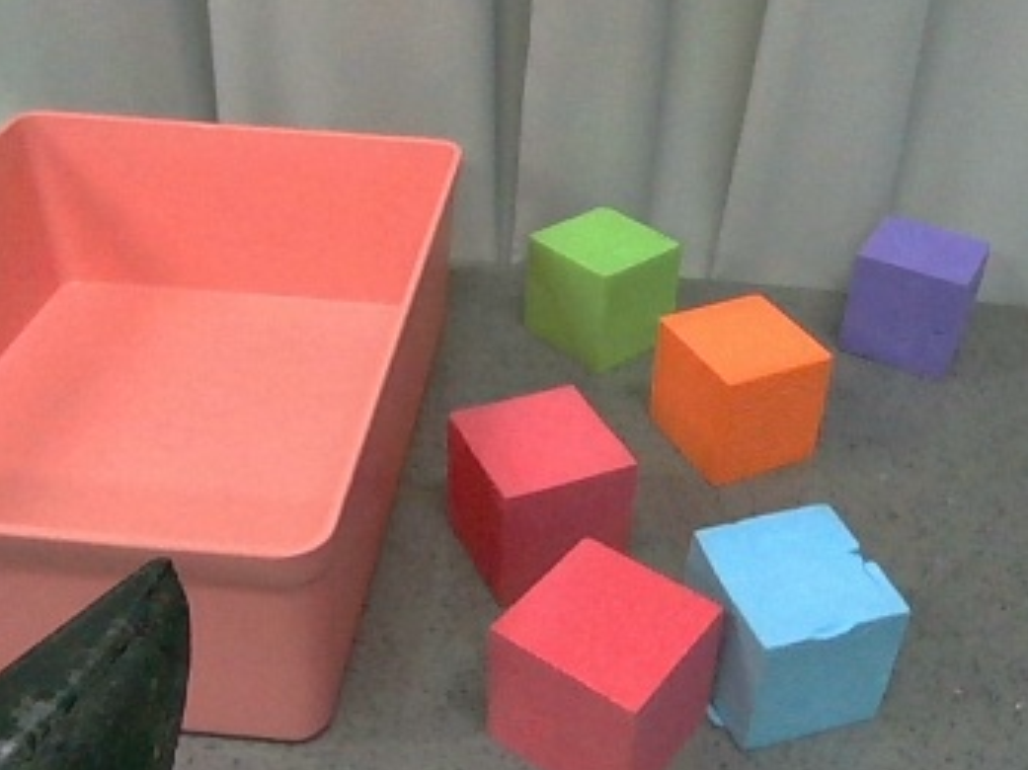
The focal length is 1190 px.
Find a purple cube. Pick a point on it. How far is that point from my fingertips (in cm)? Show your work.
Where the fingertips would meet: pixel (683, 605), depth ≈ 10.2 cm
Purple cube: pixel (916, 270), depth ≈ 62.8 cm
Ahead = object depth − fingertip depth = 62.8 − 10.2 = 52.6 cm
Right of the fingertips ≈ 17.7 cm
Down from the fingertips ≈ -8.2 cm
Total distance = √(ahead² + right² + down²) = √(52.6² + 17.7² + (-8.2)²) = 56.1 cm
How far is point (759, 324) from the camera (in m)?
0.571
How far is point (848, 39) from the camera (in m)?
0.631
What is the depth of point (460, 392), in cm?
61.8
